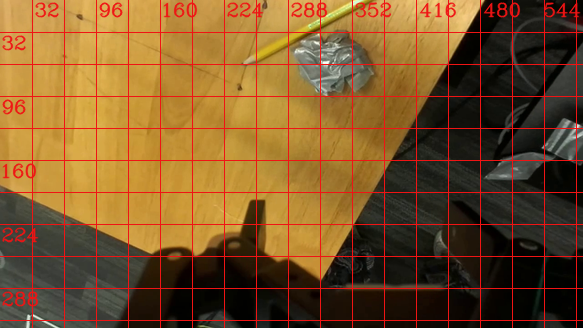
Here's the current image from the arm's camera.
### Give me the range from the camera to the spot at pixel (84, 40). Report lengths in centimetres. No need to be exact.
30 cm

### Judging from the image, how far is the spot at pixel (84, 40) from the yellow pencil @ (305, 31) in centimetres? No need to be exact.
20 cm

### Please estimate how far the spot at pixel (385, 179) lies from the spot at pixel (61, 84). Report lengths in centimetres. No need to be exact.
108 cm

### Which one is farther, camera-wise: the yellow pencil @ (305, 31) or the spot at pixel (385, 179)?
The spot at pixel (385, 179)

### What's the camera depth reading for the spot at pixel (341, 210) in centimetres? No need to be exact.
31 cm

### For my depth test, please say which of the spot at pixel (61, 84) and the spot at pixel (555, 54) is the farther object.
The spot at pixel (555, 54)

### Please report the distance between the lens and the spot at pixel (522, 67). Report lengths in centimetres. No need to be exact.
100 cm

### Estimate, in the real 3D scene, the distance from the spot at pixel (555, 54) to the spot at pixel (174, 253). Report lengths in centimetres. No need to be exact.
122 cm

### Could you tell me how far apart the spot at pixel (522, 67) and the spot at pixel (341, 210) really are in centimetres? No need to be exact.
100 cm

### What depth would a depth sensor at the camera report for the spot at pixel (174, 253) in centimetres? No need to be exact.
11 cm

